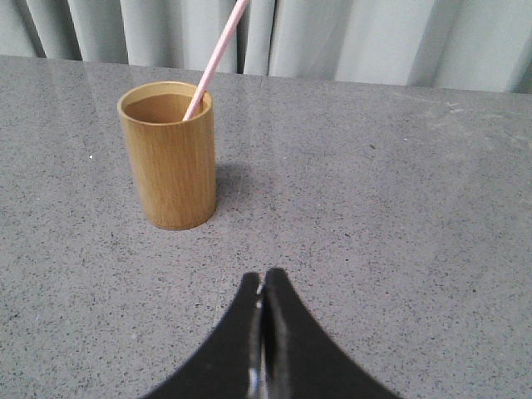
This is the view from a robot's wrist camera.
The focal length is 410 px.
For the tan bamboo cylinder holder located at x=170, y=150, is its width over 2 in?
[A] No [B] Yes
[B] Yes
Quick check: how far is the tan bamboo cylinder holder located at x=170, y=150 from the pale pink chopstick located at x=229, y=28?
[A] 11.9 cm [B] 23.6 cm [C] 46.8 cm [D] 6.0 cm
[A] 11.9 cm
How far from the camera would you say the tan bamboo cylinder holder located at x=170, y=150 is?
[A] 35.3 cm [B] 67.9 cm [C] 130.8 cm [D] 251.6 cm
[A] 35.3 cm
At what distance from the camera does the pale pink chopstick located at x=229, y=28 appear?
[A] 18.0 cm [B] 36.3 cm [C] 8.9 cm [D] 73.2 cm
[B] 36.3 cm
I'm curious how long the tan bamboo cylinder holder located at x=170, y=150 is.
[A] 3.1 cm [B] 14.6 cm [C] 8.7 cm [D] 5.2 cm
[B] 14.6 cm
